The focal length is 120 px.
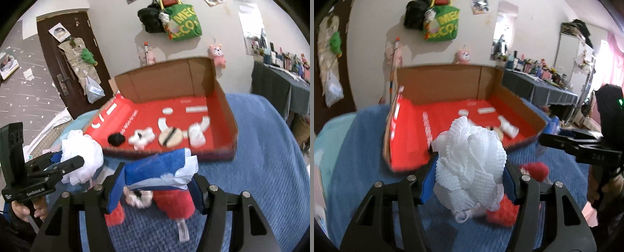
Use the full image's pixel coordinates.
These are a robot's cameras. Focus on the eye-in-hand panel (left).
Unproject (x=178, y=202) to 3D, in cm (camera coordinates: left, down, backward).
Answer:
(-2.9, 8.7, -13.3)

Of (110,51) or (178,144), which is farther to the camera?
(110,51)

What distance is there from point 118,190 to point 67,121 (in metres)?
1.174

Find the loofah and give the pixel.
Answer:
(89,151)

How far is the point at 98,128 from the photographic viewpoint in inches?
13.24

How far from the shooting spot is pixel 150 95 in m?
0.413

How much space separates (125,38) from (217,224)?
61.48 inches

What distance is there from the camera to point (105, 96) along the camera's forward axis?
1.442 metres

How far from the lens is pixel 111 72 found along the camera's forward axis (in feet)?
4.642

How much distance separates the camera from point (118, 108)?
0.403m

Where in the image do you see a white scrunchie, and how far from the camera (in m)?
(138, 198), 0.154 m

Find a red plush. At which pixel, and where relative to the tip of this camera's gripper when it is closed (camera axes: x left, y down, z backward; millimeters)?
(174,203), offset (-24, 53, -4)

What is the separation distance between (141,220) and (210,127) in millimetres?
232

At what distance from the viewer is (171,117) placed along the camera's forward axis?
32.0cm

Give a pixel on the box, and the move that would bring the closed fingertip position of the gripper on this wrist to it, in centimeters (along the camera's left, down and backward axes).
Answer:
(165, 81), offset (-3.0, -21.0, -23.3)

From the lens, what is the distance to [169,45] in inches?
37.77

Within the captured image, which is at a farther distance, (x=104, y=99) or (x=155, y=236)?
(x=104, y=99)

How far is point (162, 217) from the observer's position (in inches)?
5.57

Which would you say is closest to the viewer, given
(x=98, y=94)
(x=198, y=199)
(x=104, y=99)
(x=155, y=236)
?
(x=198, y=199)

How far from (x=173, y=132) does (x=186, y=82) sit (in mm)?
194

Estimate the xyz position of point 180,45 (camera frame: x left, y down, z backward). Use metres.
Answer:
(-0.256, -0.896, -0.925)

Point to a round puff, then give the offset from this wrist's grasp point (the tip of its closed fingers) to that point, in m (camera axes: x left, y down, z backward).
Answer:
(170, 136), offset (-0.031, -0.032, -0.116)

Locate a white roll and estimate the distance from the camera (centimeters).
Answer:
(197,135), 21.7 centimeters
